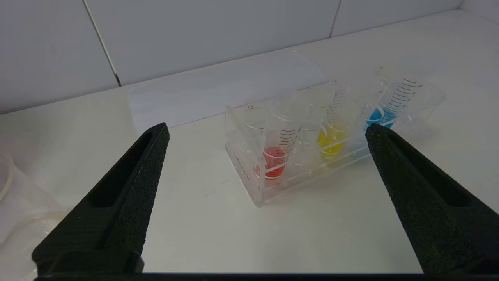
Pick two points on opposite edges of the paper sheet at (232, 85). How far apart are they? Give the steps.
Physical size ~ 30.3 cm
Opposite edges: (131, 111), (315, 65)
Size in the image = sqrt((315 - 131)**2 + (111 - 65)**2) = 190 px
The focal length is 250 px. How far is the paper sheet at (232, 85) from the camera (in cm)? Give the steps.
Depth = focal length * physical size / size in the image = 250 * 30.3 / 190 = 39.9 cm
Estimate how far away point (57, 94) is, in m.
0.353
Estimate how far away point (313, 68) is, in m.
0.427
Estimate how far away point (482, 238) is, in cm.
6.4
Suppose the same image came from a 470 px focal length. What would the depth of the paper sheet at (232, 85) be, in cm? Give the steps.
Depth = focal length * physical size / size in the image = 470 * 30.3 / 190 = 75.0 cm
